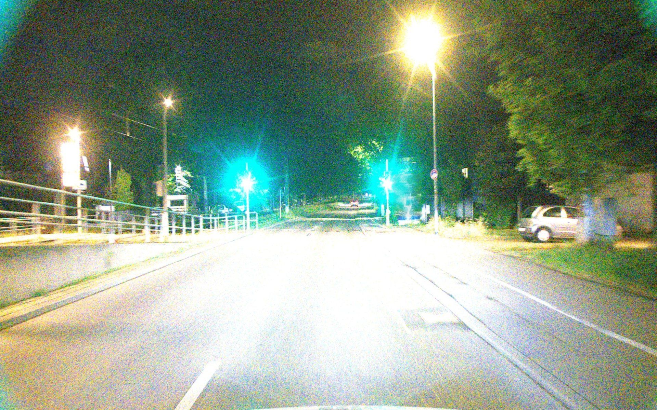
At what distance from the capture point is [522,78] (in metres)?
10.5

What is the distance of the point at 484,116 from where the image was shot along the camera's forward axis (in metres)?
57.8

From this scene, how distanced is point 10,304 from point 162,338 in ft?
9.53

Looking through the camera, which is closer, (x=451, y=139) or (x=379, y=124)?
(x=379, y=124)

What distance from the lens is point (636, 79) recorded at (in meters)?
8.07

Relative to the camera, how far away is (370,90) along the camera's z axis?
53.1 metres

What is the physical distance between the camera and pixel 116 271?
11.5 m

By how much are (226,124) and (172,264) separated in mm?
52138

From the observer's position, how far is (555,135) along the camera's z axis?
11228 millimetres

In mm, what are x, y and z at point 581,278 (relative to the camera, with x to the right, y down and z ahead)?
(4628, 1371, 10316)

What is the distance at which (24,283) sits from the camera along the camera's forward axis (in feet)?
27.0

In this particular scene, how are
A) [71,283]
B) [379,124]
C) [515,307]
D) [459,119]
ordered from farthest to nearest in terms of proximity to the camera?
[459,119] > [379,124] > [71,283] > [515,307]

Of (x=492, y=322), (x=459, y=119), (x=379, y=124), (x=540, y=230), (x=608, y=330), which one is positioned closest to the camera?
(x=608, y=330)

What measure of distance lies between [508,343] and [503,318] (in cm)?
112

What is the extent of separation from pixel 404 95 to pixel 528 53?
4294cm

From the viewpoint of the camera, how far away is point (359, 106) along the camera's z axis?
54.0m

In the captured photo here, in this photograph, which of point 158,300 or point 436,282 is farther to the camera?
point 436,282

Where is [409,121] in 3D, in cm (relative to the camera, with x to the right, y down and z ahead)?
(692, -707, 5089)

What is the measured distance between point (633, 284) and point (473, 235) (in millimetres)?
14218

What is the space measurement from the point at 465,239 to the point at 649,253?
11.0m

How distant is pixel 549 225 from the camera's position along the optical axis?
69.1 feet

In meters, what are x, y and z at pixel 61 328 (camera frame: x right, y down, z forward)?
(-3.37, 1.49, 6.83)

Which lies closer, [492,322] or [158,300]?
[492,322]
